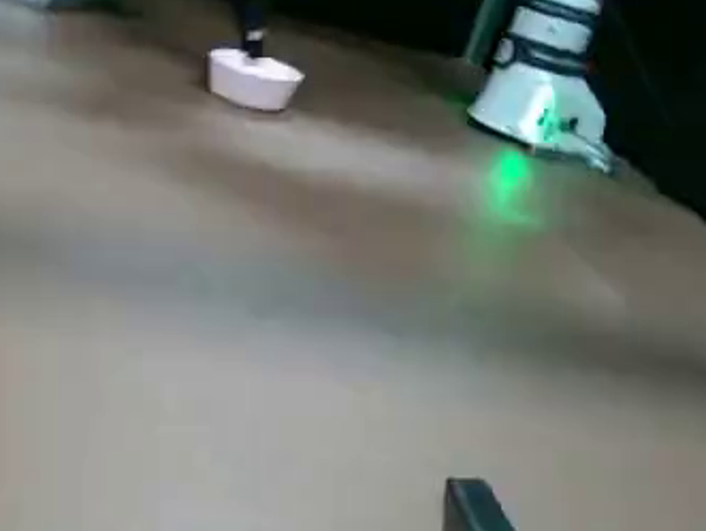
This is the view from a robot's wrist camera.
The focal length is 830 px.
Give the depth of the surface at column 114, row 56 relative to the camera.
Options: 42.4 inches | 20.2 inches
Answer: 42.4 inches
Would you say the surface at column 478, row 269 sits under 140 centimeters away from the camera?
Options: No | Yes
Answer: Yes
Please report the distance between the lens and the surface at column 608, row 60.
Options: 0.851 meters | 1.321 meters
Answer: 1.321 meters
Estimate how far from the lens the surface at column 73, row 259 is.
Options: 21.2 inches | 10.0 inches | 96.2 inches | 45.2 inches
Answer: 21.2 inches
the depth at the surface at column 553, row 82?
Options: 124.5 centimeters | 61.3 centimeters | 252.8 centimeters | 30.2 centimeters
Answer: 124.5 centimeters
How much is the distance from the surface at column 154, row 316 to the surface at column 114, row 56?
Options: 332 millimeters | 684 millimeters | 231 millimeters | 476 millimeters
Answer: 684 millimeters
